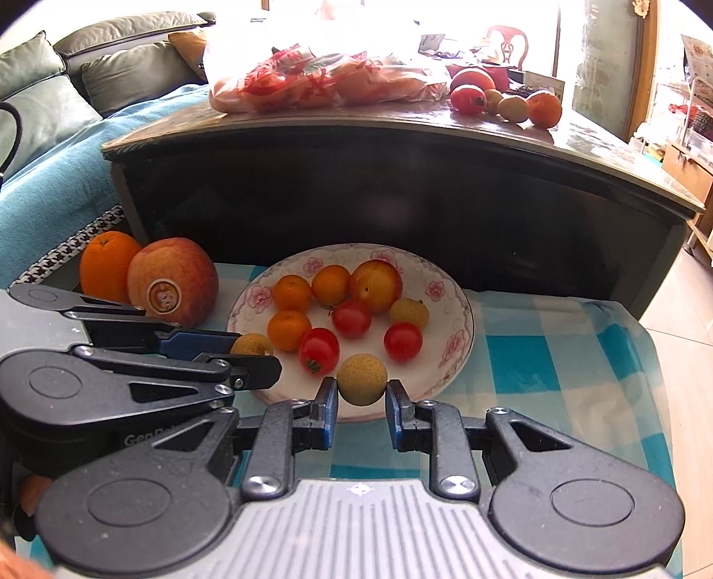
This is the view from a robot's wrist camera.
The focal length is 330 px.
(1) What distance is the spot at (433, 92) from the camera at?
A: 3 in
B: 11 in
C: 5 in
Solution: B
(2) Let me know the depth of the spot at (582, 384).
A: 5 in
B: 8 in
C: 3 in
D: 2 in
Solution: B
(3) Estimate depth: the spot at (425, 392).
A: 1 in
B: 2 in
C: 4 in
D: 8 in
Solution: D
(4) How much distance separates the camera from the spot at (528, 288)?
A: 8 in
B: 11 in
C: 17 in
Solution: B
(5) Farther one, the spot at (436, 523) or the spot at (131, 187)?
A: the spot at (436, 523)
B: the spot at (131, 187)
Solution: B
(6) Depth to the spot at (431, 240), please.
A: 11 in
B: 44 in
C: 22 in
D: 88 in
Solution: A
